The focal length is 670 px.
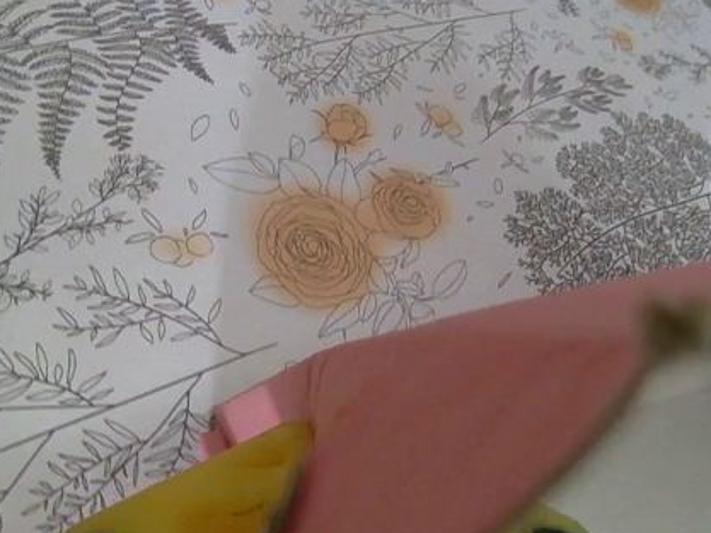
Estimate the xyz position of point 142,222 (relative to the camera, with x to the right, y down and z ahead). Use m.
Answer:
(-0.065, -0.014, 0.198)

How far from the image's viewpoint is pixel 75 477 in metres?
0.160

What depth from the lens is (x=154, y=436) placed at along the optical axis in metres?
0.172

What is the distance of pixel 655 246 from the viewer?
0.922 feet

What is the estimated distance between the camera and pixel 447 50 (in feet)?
0.963

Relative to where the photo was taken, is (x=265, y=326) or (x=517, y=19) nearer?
(x=265, y=326)

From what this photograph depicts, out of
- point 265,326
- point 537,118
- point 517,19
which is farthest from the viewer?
point 517,19

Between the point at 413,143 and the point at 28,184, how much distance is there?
140mm

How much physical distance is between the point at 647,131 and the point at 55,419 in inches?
11.12

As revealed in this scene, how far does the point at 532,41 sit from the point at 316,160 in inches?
5.90

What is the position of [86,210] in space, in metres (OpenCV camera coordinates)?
(-0.081, -0.017, 0.193)

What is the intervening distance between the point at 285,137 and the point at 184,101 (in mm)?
38

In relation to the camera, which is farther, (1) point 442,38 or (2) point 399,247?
(1) point 442,38

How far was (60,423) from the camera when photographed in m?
0.164

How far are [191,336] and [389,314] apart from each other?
6.4 cm

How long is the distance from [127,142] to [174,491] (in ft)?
0.524

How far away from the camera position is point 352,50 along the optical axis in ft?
0.887

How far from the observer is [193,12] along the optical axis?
24.7 centimetres

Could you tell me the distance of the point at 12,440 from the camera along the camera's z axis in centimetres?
15.8

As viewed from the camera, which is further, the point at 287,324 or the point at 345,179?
the point at 345,179

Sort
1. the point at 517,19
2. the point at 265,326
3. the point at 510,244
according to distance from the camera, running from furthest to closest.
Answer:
the point at 517,19 → the point at 510,244 → the point at 265,326

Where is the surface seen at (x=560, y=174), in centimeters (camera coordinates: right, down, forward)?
(8.5, -3.9, 28.0)

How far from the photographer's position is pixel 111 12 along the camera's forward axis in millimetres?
232
